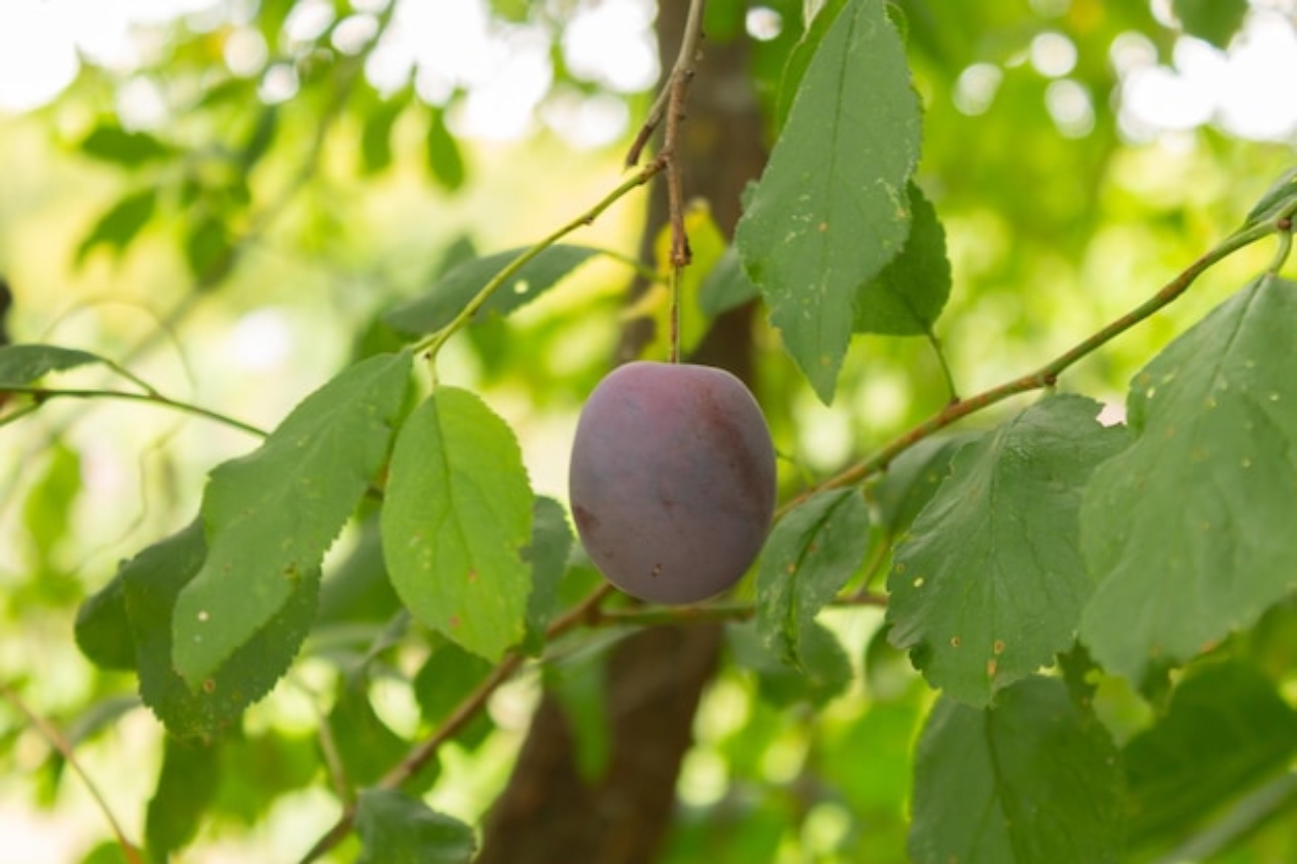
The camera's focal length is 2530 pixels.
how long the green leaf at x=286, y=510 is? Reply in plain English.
At full length, the green leaf at x=286, y=510 measures close to 6.2 cm.
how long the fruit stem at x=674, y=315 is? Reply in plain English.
At full length, the fruit stem at x=674, y=315 measures close to 1.7 cm.
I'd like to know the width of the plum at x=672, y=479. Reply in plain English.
The plum at x=672, y=479 is roughly 3.6 cm across.
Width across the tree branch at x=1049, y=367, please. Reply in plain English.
The span of the tree branch at x=1049, y=367 from edge to edge is 0.3 cm.
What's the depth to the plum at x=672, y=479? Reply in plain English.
The distance from the camera to the plum at x=672, y=479 is 44.5 cm.
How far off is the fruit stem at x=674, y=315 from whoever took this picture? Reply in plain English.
The distance between the lens and the fruit stem at x=674, y=315 is 44.8 cm.
